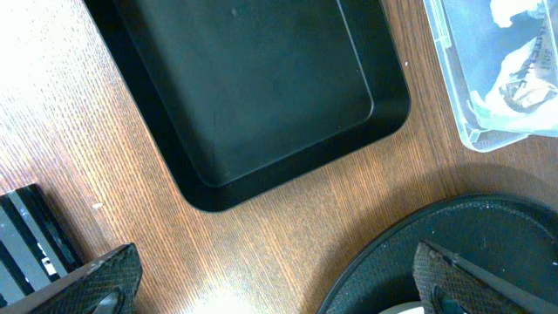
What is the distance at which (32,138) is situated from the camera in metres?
0.214

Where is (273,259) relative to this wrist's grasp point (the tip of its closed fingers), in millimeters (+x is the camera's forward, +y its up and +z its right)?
(168, -61, -6)

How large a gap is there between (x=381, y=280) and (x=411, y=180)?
0.105 meters

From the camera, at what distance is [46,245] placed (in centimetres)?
21.0

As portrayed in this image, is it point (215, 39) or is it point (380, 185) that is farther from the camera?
point (380, 185)

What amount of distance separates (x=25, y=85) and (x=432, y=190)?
362mm

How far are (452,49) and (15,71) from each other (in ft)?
1.189

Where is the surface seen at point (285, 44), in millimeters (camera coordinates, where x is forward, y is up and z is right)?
(237, 95, 4)

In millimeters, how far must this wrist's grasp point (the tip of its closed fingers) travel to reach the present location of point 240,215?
161

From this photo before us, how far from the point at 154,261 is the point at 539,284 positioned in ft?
1.366

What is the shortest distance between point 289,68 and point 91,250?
0.225m

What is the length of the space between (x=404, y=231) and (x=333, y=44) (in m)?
0.191

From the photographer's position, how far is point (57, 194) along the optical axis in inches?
8.72

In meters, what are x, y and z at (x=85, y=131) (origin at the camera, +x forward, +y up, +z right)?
(0.220, 0.021, -0.153)

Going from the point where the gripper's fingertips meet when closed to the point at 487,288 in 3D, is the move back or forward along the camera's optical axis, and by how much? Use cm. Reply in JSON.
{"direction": "back", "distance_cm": 3.1}

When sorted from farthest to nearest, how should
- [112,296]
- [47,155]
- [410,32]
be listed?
1. [410,32]
2. [47,155]
3. [112,296]

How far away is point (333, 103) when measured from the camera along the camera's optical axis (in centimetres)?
25.1

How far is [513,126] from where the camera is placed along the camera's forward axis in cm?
25.5

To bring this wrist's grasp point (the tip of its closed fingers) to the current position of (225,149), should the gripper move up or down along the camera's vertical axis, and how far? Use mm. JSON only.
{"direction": "up", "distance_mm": 40}

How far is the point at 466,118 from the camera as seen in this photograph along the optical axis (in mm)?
276

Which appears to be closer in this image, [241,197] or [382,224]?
[241,197]

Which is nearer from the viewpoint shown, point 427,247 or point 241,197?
point 427,247

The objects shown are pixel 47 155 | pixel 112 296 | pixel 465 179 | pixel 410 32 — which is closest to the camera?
pixel 112 296

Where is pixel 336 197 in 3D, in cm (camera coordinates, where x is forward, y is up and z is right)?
(26.6, -3.8, 5.2)

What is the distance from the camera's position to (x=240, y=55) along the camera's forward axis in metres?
0.231

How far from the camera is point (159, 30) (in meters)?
0.218

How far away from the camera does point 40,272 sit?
21.0 centimetres
